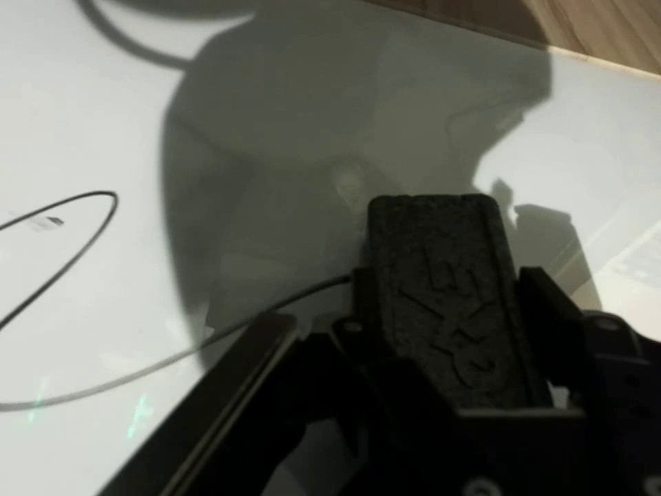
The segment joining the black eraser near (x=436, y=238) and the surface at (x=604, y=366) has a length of 8.3 cm.
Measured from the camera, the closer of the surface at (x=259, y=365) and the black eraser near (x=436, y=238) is the surface at (x=259, y=365).
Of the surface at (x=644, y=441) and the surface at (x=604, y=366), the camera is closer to the surface at (x=644, y=441).
